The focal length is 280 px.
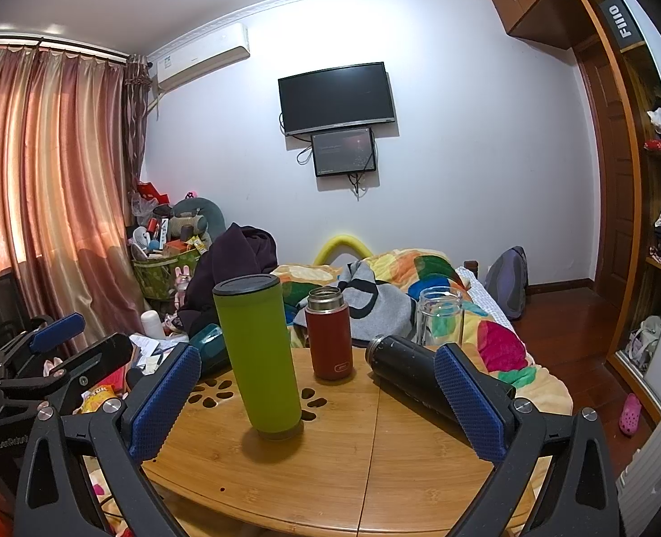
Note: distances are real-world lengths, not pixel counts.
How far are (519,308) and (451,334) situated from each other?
159.1 cm

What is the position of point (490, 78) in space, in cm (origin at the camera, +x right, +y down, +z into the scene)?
(115.6, -133.9, 138.3)

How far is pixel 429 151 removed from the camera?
1647 mm

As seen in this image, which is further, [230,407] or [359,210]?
[359,210]

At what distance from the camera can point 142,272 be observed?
1725mm

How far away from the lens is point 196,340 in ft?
1.332

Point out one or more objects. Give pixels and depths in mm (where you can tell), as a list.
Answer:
- black flask (416, 374): 297 mm
- red flask (328, 334): 365 mm
- glass jar (440, 316)

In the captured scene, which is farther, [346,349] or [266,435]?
[346,349]

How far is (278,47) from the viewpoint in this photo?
1552 mm

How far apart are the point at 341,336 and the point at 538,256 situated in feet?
6.844

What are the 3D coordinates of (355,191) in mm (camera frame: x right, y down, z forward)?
(167, -519, 1818)

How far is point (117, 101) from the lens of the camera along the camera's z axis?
146.6 cm

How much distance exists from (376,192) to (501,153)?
971 millimetres

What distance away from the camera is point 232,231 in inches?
45.40

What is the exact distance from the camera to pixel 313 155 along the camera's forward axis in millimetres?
1727

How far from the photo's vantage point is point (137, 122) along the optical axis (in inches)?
67.93

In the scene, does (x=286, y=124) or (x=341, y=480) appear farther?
(x=286, y=124)

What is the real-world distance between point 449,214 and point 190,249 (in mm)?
1783
